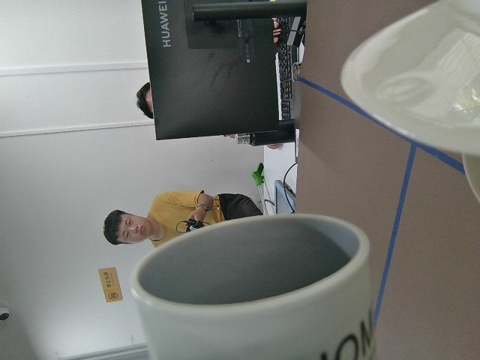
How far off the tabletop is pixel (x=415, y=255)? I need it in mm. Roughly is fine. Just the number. 0
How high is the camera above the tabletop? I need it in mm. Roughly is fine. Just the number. 306
